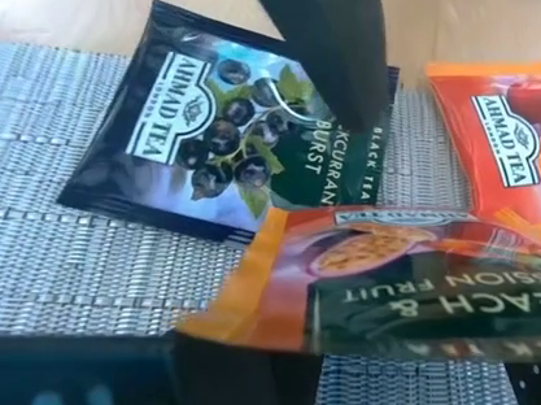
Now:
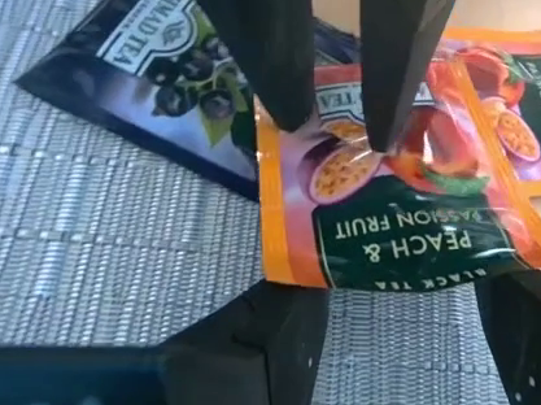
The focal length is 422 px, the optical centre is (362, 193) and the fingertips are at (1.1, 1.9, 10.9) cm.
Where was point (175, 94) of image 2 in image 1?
[209, 173]
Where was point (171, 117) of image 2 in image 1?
[211, 198]
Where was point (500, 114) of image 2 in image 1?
out of view
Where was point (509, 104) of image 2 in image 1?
out of view
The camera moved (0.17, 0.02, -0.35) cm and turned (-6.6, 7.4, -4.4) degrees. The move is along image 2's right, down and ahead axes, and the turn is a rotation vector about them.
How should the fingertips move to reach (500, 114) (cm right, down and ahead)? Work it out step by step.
In image 1: out of view, so can't triangulate
Depth by eye ≈ 13.6 cm
Right of the camera = (x - centre x) × depth / focal length = (500 - 362) × 13.6 / 422 = 4.4 cm
Down from the camera = (y - centre y) × depth / focal length = (114 - 193) × 13.6 / 422 = -2.5 cm
From the fingertips = (right, down, depth) - fingertips = (4.4, -2.5, 13.6) - (1.1, 1.9, 10.9) = (3.3, -4.4, 2.7) cm
Between the fingers? no
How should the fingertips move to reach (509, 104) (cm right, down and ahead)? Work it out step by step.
In image 1: out of view, so can't triangulate
Depth by eye ≈ 14.0 cm
Right of the camera = (x - centre x) × depth / focal length = (509 - 362) × 14.0 / 422 = 4.9 cm
Down from the camera = (y - centre y) × depth / focal length = (104 - 193) × 14.0 / 422 = -3.0 cm
From the fingertips = (right, down, depth) - fingertips = (4.9, -3.0, 14.0) - (1.1, 1.9, 10.9) = (3.8, -4.9, 3.1) cm
Between the fingers? no
